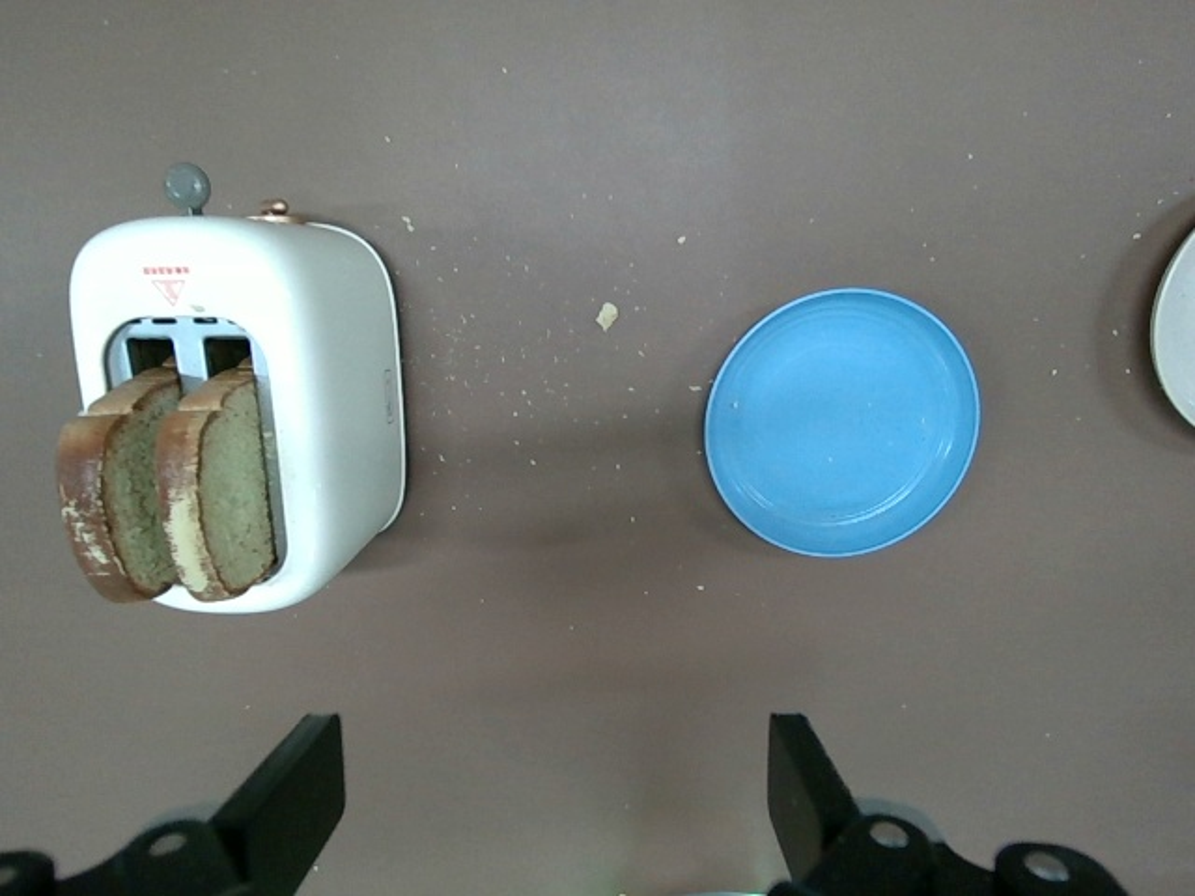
If this photo were rotated 90 degrees counterclockwise, would the toaster end up nearer the top or bottom?
bottom

If this photo were rotated 180 degrees, would the toaster end up right of centre?
yes

